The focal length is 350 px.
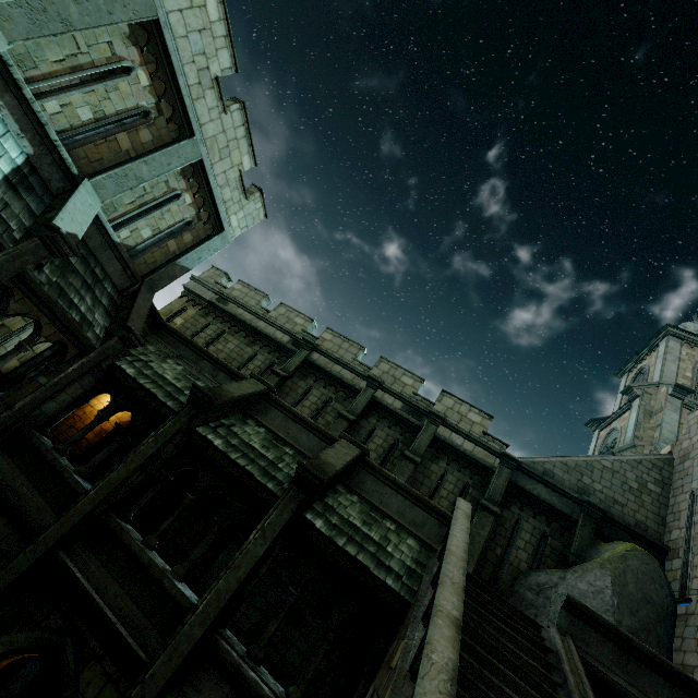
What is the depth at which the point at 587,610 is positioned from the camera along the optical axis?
746 centimetres

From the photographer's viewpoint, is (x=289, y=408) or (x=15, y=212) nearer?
(x=15, y=212)

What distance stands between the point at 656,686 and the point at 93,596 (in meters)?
11.0

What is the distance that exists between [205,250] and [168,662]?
37.1 ft

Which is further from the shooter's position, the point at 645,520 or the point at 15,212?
the point at 645,520

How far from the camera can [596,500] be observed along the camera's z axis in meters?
12.0

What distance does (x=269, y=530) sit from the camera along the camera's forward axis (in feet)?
23.2

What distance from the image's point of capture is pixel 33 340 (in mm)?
8484

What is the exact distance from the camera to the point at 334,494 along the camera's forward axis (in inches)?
338

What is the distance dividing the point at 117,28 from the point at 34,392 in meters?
8.83

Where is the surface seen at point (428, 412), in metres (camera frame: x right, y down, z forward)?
(3.11, 2.51, 13.74)

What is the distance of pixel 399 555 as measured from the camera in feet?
24.9

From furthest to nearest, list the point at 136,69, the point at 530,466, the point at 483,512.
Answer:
1. the point at 530,466
2. the point at 483,512
3. the point at 136,69

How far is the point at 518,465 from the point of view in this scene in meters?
12.5

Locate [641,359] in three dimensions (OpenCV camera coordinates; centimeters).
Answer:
(2065, 73, 2461)

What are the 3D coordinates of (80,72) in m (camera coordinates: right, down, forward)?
(-6.04, -6.21, 7.84)

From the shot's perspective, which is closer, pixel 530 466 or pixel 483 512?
pixel 483 512

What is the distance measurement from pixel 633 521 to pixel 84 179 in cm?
1904

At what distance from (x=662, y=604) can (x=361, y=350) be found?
12048 millimetres

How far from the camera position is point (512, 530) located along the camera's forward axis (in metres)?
11.5

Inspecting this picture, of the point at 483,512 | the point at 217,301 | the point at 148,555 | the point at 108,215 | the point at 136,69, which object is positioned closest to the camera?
the point at 148,555

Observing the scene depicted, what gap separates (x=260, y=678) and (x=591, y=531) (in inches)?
419

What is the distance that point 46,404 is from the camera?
895 centimetres
